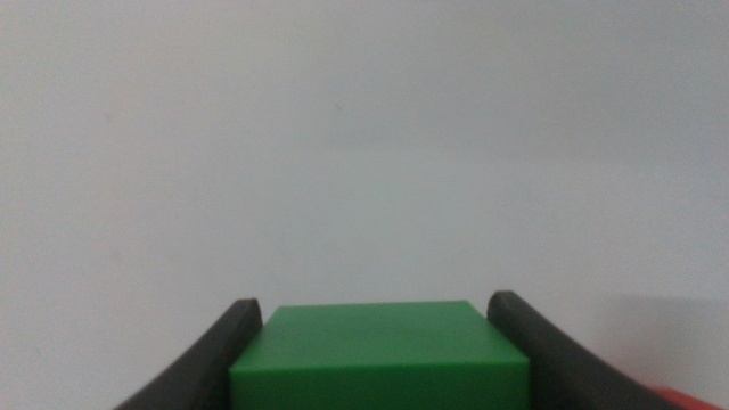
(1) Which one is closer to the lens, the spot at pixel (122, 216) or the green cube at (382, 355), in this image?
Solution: the green cube at (382, 355)
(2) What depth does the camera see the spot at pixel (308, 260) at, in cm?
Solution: 26.2 cm
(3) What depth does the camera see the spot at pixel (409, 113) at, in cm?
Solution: 27.3 cm
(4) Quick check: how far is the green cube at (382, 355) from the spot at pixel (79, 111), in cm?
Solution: 23.3 cm
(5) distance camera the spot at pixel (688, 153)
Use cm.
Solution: 28.2 cm
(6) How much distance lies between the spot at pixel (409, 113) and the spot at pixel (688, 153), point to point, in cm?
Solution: 15.4 cm
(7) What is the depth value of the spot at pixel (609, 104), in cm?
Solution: 28.2 cm
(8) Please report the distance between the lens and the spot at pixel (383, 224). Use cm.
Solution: 26.7 cm
